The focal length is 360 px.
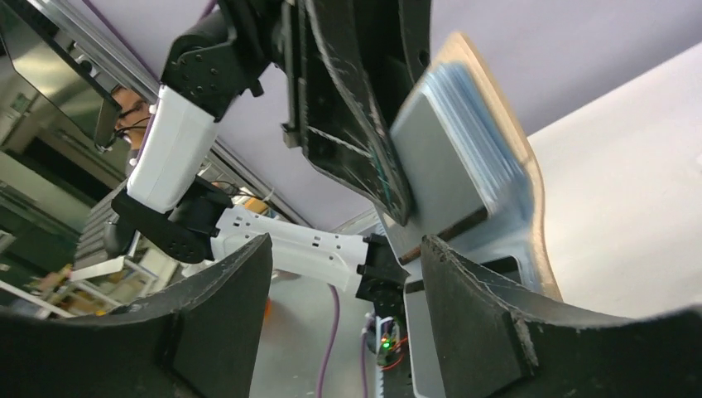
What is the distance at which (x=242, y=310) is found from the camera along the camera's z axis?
0.350 feet

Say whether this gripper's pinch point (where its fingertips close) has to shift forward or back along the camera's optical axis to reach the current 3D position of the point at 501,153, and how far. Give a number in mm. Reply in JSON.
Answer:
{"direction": "back", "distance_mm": 23}

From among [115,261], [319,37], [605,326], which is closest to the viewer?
[605,326]

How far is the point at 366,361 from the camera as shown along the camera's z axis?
54.5 cm

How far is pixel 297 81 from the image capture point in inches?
7.92

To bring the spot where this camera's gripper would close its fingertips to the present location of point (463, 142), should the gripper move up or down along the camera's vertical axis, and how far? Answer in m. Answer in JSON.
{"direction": "up", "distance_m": 0.037}

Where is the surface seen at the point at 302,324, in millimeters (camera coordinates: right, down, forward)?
(-92, 244, 704)

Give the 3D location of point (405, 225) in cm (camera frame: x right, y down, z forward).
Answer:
(2.7, 1.2, 17.0)

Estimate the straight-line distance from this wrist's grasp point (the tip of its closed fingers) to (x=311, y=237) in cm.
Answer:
31.5

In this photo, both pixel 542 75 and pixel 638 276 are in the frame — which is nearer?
pixel 638 276

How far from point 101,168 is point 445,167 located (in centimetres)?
518.5

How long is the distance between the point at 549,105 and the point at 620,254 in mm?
333

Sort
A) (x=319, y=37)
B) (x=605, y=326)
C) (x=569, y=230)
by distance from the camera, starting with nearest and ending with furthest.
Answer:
(x=605, y=326)
(x=319, y=37)
(x=569, y=230)

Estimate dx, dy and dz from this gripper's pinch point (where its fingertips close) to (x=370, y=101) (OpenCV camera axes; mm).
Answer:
(12, -64, 22)

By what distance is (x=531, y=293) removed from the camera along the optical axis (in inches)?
3.34

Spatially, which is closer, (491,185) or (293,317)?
(491,185)

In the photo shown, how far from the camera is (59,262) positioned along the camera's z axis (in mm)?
4036

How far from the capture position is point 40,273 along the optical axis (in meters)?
3.899

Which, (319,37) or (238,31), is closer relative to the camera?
(319,37)

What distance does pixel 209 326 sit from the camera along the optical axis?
0.272ft

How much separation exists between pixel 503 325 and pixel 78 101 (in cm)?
75.0

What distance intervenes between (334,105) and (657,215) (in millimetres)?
426

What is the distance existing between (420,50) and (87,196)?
5.175 metres

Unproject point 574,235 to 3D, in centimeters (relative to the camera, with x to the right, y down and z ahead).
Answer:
(29.2, 4.5, 45.9)

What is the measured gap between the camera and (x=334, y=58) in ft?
0.552

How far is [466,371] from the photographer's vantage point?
91 mm
